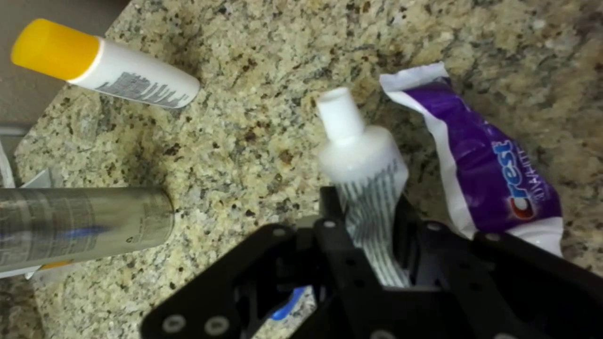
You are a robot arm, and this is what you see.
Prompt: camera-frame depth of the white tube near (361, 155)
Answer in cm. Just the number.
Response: 14.9

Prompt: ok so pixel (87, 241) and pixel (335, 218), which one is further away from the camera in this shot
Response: pixel (87, 241)

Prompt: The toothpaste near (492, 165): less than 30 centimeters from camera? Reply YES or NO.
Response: YES.

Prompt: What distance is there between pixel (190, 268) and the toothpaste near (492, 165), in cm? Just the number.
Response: 22.8

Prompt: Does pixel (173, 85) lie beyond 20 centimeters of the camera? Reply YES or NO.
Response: YES.

